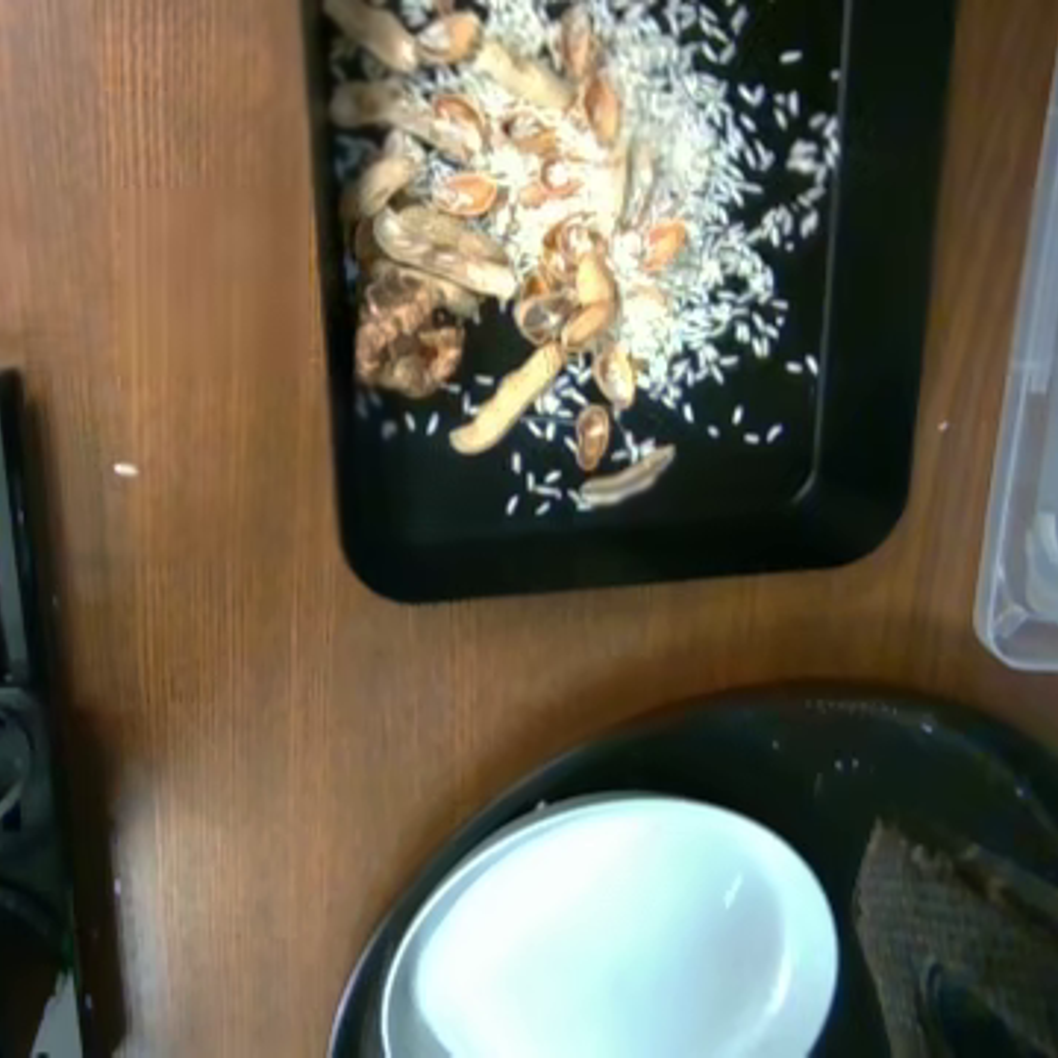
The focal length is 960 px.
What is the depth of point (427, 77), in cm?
28.9
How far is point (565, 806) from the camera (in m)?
0.36
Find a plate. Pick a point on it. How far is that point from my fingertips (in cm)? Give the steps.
Where the fingertips would meet: pixel (394, 870), depth ≈ 9.5 cm
Plate: pixel (624, 938), depth ≈ 39.1 cm
Ahead = object depth − fingertip depth = 39.1 − 9.5 = 29.6 cm
Right of the fingertips ≈ 9.2 cm
Down from the fingertips ≈ 13.3 cm
Distance = √(ahead² + right² + down²) = √(29.6² + 9.2² + 13.3²) = 33.7 cm
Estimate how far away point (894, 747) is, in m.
0.38
